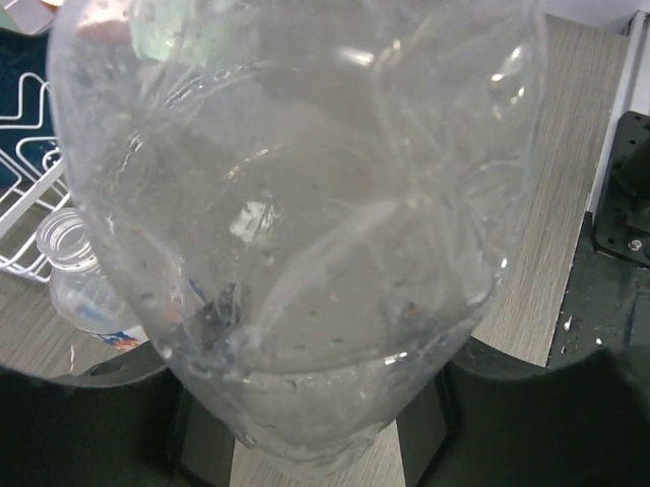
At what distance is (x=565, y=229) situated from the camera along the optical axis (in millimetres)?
406

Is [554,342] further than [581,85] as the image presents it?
No

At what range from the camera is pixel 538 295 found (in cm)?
37.4

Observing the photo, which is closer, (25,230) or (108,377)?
(108,377)

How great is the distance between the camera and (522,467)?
5.5cm

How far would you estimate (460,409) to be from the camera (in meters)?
0.069

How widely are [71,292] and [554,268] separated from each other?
398 mm

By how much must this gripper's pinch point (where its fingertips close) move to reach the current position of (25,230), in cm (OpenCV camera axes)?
(-29.3, -3.3, 24.0)

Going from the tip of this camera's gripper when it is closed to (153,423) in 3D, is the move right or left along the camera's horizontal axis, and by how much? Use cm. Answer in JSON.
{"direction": "left", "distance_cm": 2.5}

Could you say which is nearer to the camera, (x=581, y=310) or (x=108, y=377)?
(x=108, y=377)

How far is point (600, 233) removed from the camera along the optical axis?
0.396 m

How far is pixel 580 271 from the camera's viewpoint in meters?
0.385

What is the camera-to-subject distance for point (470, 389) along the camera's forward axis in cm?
6.5

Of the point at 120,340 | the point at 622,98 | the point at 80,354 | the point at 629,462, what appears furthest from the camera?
the point at 622,98

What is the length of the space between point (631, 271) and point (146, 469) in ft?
1.496

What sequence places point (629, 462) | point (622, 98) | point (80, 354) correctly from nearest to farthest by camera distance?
point (629, 462) < point (80, 354) < point (622, 98)

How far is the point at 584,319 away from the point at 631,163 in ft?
0.572

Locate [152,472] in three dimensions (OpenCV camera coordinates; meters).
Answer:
(-0.031, 0.040, 0.070)

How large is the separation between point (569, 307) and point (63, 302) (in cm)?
39.9

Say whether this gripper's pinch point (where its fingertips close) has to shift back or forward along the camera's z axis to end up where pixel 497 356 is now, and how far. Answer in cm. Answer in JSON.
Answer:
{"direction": "back", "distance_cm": 6.6}

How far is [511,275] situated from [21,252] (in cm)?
46.5

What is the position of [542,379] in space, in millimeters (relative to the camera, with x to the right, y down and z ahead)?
(24, 15, 44)

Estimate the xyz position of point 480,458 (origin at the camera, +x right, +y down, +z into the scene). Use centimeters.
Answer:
(2.6, 3.5, 6.6)

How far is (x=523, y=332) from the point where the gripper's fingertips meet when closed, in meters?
0.283

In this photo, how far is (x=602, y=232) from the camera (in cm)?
39.7

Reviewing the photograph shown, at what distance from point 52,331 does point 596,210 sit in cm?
54.9

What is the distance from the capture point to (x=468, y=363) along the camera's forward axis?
0.077 m
